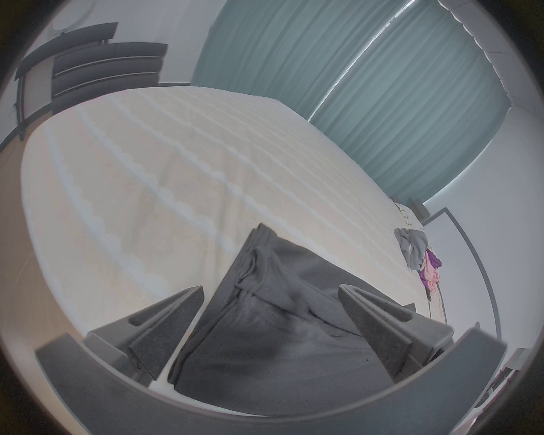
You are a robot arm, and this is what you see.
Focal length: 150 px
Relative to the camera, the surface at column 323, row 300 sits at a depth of 0.162 m.
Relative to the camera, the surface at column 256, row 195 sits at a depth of 0.227 m.
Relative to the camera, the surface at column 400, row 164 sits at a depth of 1.252 m.
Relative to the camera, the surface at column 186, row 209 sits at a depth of 0.153 m.
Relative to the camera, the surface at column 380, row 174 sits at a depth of 1.417 m.
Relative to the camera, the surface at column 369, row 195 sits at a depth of 0.656 m.
